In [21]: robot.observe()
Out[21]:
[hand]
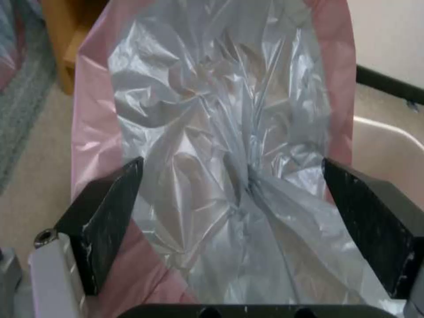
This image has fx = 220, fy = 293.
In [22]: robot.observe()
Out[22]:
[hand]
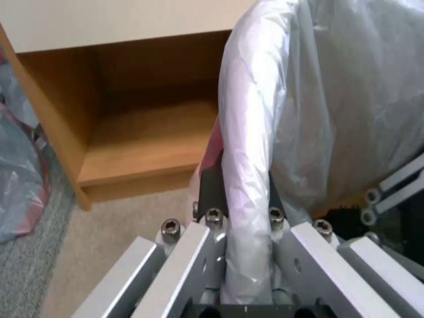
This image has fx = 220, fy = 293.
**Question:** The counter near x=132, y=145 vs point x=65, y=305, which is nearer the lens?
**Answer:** Point x=65, y=305 is closer to the camera.

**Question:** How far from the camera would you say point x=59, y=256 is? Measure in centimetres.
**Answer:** Around 43.9 centimetres.

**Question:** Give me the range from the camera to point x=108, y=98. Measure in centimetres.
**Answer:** 64.9 centimetres, roughly.

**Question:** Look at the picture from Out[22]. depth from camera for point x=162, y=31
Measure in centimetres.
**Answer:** It's roughly 32.9 centimetres from the lens.

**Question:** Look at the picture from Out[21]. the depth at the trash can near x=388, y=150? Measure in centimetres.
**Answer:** Its depth is about 24.6 centimetres.

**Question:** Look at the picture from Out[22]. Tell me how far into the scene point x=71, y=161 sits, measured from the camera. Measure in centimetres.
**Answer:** About 44.6 centimetres from the camera.

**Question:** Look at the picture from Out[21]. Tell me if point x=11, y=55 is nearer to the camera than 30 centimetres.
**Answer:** Nope

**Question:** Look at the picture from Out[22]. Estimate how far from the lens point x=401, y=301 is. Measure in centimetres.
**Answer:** Close to 6.5 centimetres.

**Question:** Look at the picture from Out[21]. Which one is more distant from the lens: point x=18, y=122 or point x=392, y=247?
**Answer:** Point x=18, y=122 sits farther back.

